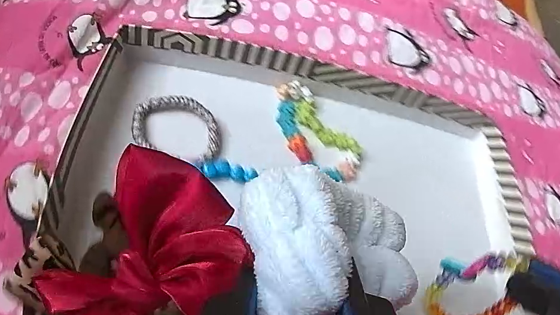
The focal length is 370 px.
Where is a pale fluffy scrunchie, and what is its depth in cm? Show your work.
Pixel: (306, 225)
Endpoints: (306, 165), (340, 305)
Apparent size = sqrt((340 - 306)^2 + (305 - 165)^2) = 144 px
Actual size: about 4.5 cm
Distance from the camera = focal length * actual size / apparent size = 370 * 4.5 / 144 = 11.6 cm
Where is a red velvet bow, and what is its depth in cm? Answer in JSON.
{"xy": [182, 255], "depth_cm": 11.7}
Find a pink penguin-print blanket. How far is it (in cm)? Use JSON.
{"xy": [349, 1], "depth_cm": 34.2}
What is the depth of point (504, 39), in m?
0.41
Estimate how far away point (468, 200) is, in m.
0.30
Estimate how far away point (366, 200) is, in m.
0.13
